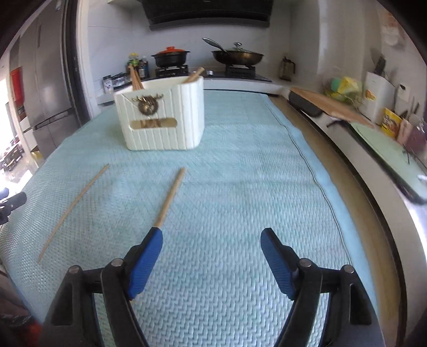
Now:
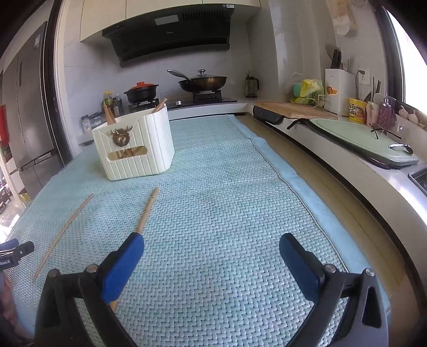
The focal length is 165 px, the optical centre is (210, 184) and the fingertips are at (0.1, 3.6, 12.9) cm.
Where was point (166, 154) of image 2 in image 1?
[197, 130]
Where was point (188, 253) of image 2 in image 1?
[215, 253]
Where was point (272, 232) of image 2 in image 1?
[303, 244]
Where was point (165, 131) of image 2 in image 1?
[199, 105]
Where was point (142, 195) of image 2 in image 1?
[167, 174]
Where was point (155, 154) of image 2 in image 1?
[186, 129]
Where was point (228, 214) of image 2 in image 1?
[261, 214]
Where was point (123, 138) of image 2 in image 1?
[151, 106]
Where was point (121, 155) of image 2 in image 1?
[145, 124]
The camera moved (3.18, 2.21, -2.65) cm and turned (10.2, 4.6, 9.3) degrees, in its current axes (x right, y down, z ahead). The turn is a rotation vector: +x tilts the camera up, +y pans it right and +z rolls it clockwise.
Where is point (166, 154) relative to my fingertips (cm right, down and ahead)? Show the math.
Same point in image 1: (197, 130)
Lens distortion: too large to triangulate
Depth ≈ 32.4 cm
Right of the camera ≈ -9.2 cm
Down from the camera ≈ -6.1 cm
Offset = (right, down, depth) - fingertips = (-9.2, -6.1, 32.4) - (0.1, 3.6, 12.9) = (-9.3, -9.7, 19.5) cm
If I closed now, would that point be between the fingertips? no
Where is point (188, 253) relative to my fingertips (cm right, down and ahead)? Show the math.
Same point in image 1: (215, 253)
Lens distortion: small
With the camera's turn undone = (215, 253) rotated by (-10.2, -4.6, -9.3) degrees = (216, 290)
Disparity in y = 290 - 253 = 37 px
Pixels from centre = 290 - 184 = 106 px
Depth = (focal length × move down - pixels from centre × move ahead) / disparity = (165 × 2.21 - 106 × (-2.65)) / 37 = (364.65 - (-280.9)) / 37 = 645.55 / 37 = 17.4 cm
Right of the camera ≈ -2.5 cm
Down from the camera ≈ 7.8 cm
Offset = (right, down, depth) - fingertips = (-2.5, 7.8, 17.4) - (0.1, 3.6, 12.9) = (-2.6, 4.2, 4.5) cm
If I closed now, would that point be between the fingertips? no
